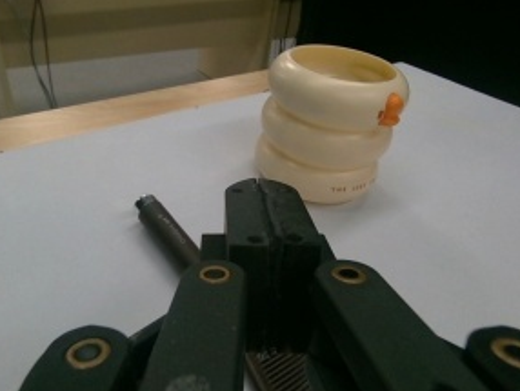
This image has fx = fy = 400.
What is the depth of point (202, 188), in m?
0.321
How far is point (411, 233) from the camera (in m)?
0.300
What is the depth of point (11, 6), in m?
1.256
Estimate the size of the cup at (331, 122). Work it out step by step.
Real size ≈ 12.7 cm
Edge pixels: (317, 203), (345, 49)
Apparent size = sqrt((345 - 317)^2 + (203 - 49)^2) = 157 px
